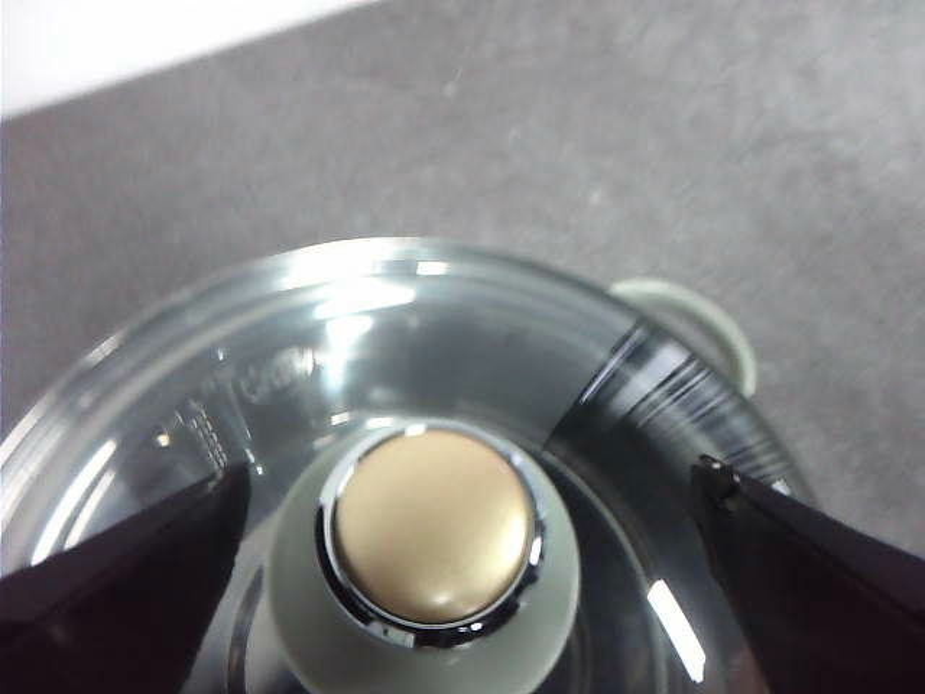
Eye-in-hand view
As viewed from the wrist camera, by how much is the knob at pixel (425,528) above or below the gripper's line in inches? Count down as positive. Answer: 0.2
How far is the knob at pixel (425,528) displaced sideways from the gripper fingers in inches? Use signs: + is right. Answer: -0.4
How far off is the knob at pixel (425,528) from whoever took this picture in inches? Answer: 4.9
